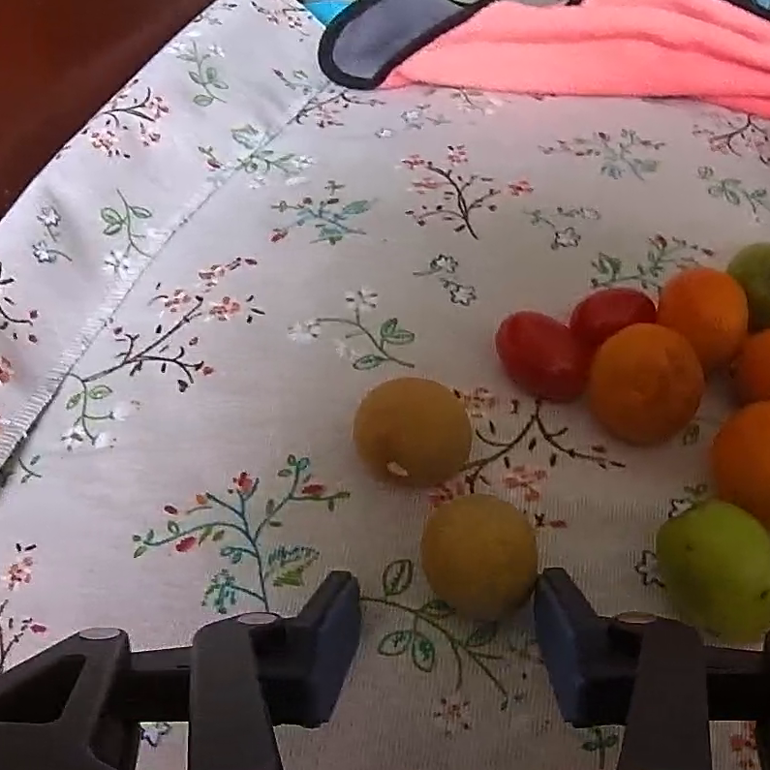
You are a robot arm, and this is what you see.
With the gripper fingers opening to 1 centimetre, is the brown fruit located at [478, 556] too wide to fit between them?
yes
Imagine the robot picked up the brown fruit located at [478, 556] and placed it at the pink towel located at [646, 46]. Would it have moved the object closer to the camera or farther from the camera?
farther
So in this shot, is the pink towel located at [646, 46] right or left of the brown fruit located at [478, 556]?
right
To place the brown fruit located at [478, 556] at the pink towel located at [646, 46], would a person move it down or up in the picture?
up
